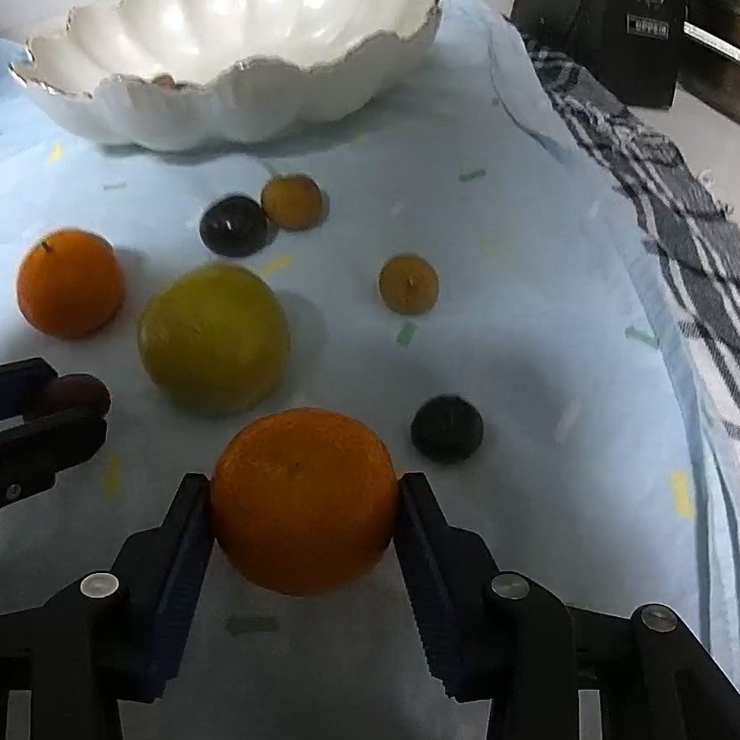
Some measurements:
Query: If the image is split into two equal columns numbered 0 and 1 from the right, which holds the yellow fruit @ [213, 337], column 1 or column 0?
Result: column 1
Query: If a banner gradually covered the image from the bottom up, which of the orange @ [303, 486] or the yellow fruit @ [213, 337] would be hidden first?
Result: the orange
